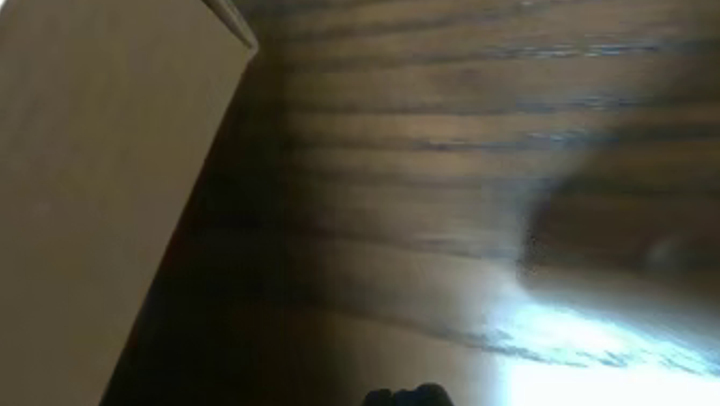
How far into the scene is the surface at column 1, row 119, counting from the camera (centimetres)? about 8.7 centimetres
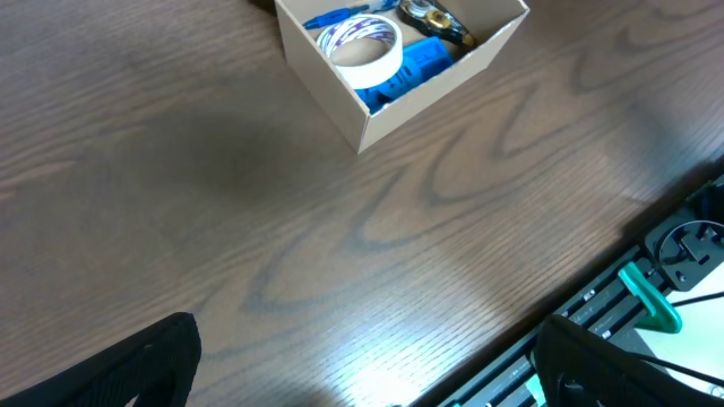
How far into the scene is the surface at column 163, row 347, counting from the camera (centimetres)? about 8.0 centimetres
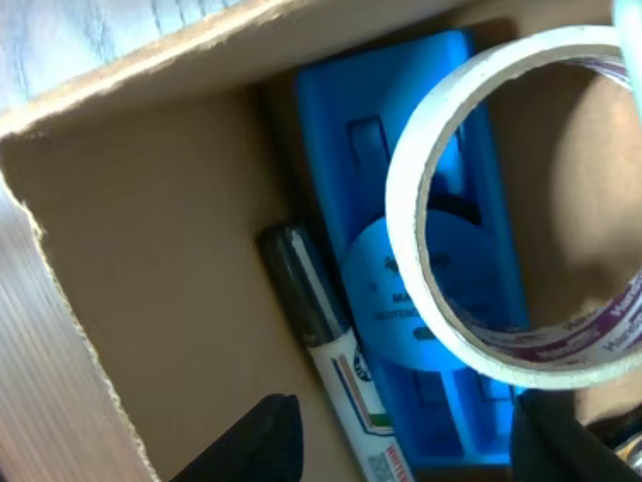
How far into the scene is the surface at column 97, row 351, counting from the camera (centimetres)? about 11.7 centimetres
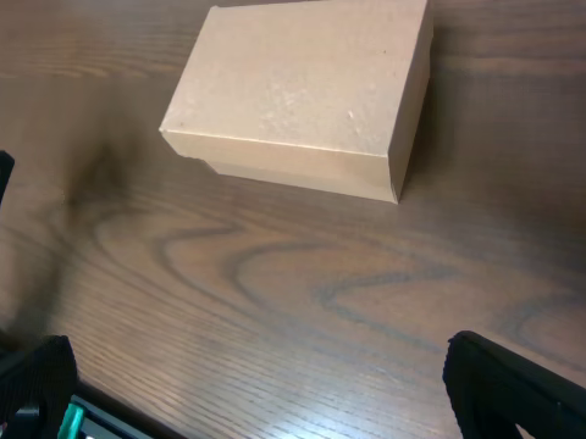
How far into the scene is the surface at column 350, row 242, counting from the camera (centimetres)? about 35.9 centimetres
